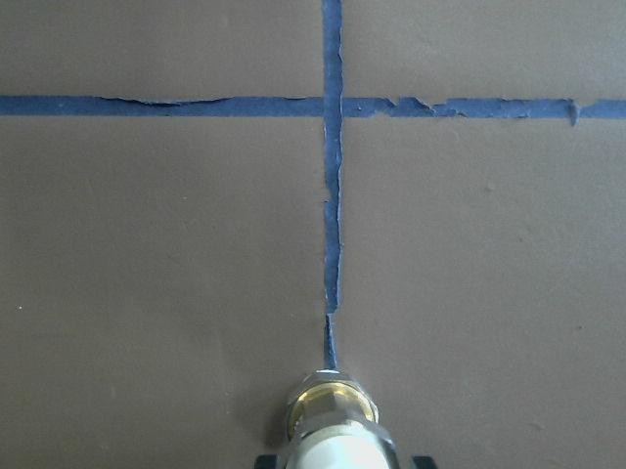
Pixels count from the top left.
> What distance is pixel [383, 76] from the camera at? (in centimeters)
23.2
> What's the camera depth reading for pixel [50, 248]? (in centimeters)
22.7
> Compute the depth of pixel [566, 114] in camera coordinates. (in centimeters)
23.7
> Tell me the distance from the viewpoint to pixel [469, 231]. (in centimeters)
23.5
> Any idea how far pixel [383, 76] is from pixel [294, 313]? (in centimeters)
12.9
